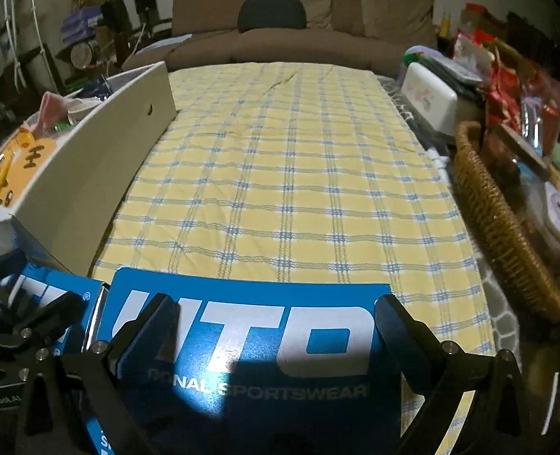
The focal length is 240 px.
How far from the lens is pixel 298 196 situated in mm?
237

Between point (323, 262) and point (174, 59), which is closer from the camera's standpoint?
point (323, 262)

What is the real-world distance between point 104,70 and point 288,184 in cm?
152.9

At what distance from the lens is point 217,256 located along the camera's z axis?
0.640ft

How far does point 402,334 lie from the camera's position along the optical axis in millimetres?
79

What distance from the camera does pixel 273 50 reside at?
82.7cm

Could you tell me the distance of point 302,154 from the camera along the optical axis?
278 millimetres

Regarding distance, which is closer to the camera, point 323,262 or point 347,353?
point 347,353

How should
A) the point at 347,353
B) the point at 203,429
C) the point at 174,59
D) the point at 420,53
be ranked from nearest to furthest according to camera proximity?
the point at 203,429
the point at 347,353
the point at 420,53
the point at 174,59

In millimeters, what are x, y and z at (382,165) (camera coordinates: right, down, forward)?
(125, -75, 268)

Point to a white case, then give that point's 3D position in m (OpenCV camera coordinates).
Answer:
(427, 94), at (0.251, -0.225, 0.305)

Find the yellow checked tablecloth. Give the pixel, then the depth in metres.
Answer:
[287,164], 0.266 metres

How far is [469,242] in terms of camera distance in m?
0.195

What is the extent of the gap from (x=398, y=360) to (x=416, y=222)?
0.176 meters

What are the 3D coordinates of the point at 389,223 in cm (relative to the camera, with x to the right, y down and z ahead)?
(10.6, -0.4, 21.7)

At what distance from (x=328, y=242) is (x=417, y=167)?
6.85 inches

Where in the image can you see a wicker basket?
(496, 226)

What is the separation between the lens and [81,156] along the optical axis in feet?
0.516

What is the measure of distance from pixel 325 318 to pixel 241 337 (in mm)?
41

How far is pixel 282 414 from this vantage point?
8.1 centimetres
